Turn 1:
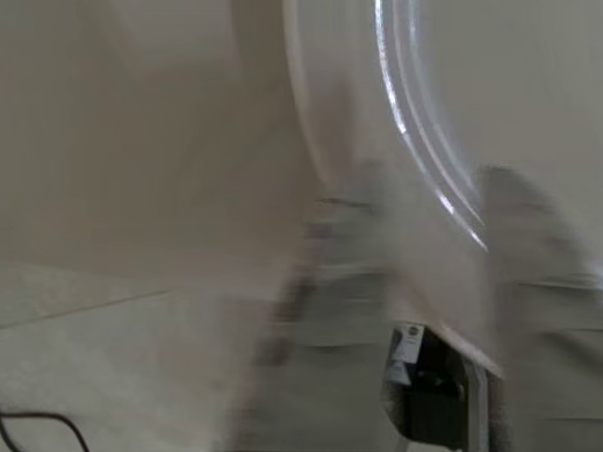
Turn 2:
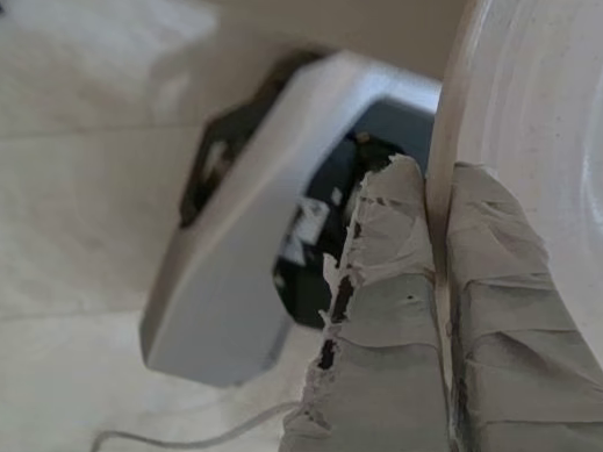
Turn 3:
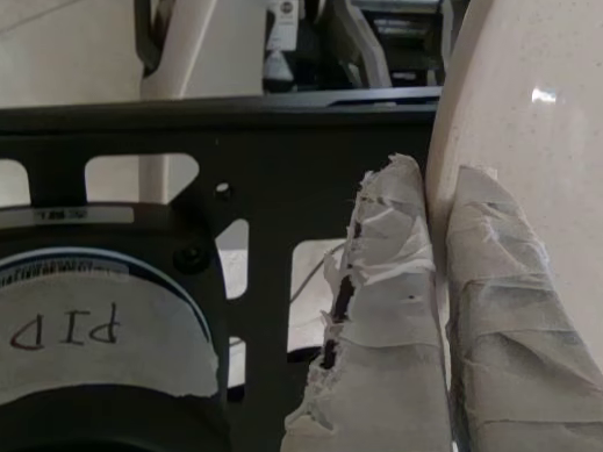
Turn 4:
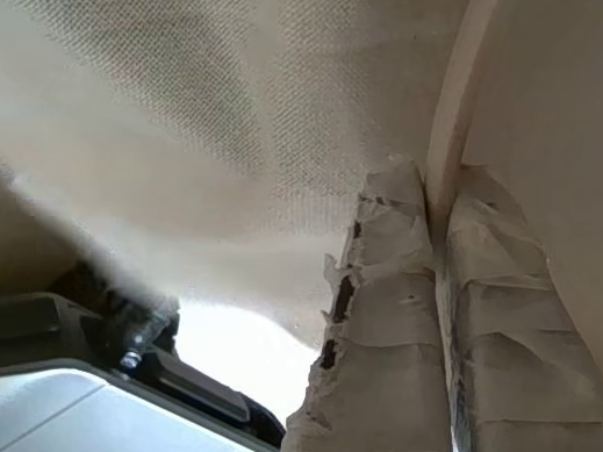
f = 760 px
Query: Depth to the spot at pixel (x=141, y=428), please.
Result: 0.469 meters.
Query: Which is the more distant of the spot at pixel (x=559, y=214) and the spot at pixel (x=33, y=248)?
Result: The spot at pixel (x=33, y=248).
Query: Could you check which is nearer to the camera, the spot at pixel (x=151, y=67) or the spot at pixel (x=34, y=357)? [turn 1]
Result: The spot at pixel (x=151, y=67).
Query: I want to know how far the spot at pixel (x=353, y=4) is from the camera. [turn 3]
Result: 0.873 meters.
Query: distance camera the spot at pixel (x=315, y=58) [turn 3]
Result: 0.899 meters.
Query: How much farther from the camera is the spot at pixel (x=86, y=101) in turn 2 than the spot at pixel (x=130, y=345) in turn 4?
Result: 0.652 meters.
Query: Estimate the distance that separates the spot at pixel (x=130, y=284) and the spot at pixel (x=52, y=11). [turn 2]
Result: 0.450 meters.
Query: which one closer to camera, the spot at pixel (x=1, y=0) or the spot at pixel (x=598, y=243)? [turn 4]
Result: The spot at pixel (x=1, y=0).
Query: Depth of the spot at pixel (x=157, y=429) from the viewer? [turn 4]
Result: 0.475 meters.
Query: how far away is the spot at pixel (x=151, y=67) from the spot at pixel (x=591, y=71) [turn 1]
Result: 0.107 meters.
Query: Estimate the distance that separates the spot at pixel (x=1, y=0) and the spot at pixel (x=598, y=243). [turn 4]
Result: 0.136 meters.
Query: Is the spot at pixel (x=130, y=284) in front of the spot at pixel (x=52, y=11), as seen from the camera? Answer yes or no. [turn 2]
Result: No.
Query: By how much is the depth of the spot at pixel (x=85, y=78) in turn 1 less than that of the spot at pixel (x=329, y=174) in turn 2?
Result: 0.747 meters.
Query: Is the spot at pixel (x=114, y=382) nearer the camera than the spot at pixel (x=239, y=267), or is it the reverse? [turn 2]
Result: The spot at pixel (x=239, y=267).
